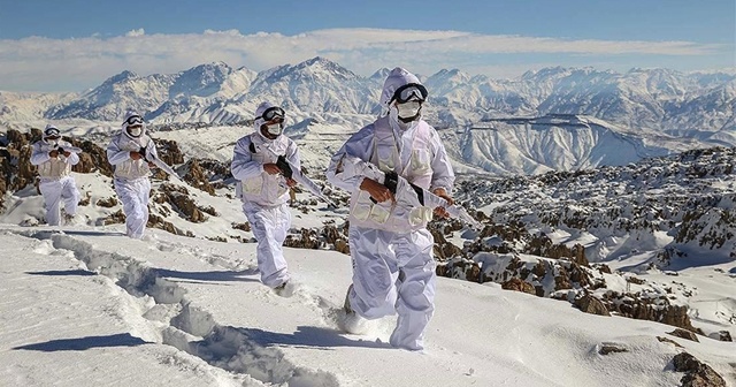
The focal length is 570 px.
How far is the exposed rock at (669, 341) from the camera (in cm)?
807.0
